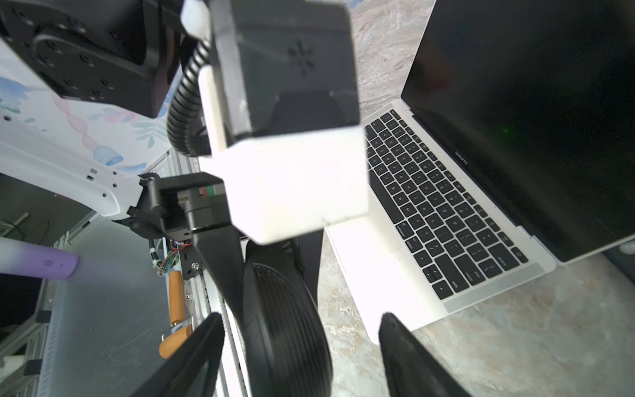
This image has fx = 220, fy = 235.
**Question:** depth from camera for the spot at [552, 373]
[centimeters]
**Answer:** 21.7 cm from the camera.

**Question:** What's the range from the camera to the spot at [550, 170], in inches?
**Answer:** Roughly 8.9 in.

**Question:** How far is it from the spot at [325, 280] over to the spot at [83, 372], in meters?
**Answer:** Straight line: 0.524 m.

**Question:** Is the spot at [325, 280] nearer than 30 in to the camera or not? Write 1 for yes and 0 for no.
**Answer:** 1

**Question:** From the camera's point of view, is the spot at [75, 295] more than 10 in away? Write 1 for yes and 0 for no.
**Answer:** 1

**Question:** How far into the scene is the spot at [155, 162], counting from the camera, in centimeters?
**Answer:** About 67.7 cm from the camera.

